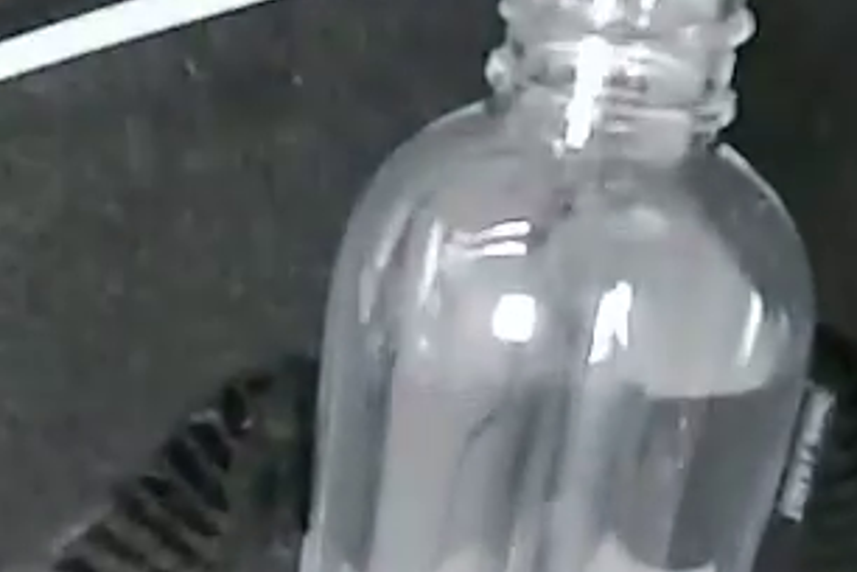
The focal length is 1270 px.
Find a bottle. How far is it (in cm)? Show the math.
Position in the image: (572, 309)
Edges: (320, 399), (788, 450)
Span in the image = √((788 - 320)² + (450 - 399)²) = 471 px
True span ≈ 4.3 cm
Depth = focal length · true span / span in the image = 1270 · 4.3 / 471 = 11.6 cm
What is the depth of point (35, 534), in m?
0.16
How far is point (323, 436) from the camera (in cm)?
11.9
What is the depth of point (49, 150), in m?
0.14
